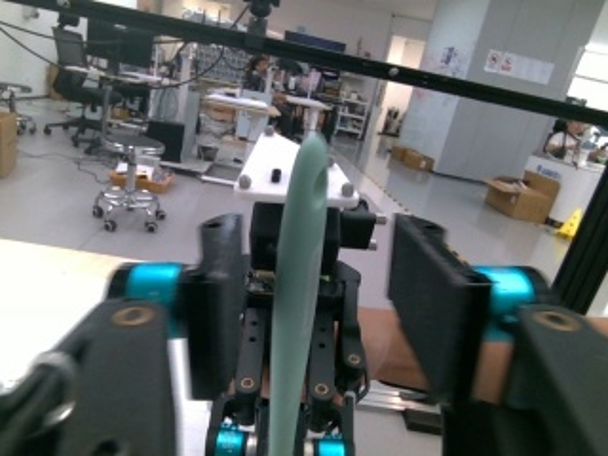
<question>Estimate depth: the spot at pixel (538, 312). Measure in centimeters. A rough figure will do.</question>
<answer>Approximately 7 cm.</answer>
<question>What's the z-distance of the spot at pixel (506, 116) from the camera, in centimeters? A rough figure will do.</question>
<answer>I'd say 530 cm.</answer>
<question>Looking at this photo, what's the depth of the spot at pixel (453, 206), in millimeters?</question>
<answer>4366 mm, roughly.</answer>
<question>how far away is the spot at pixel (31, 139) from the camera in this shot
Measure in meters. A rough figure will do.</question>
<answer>Roughly 3.39 m from the viewpoint.</answer>
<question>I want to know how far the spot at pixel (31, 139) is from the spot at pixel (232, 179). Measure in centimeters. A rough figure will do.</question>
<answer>Approximately 178 cm.</answer>
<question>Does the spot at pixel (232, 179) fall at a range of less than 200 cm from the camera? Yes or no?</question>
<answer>No.</answer>
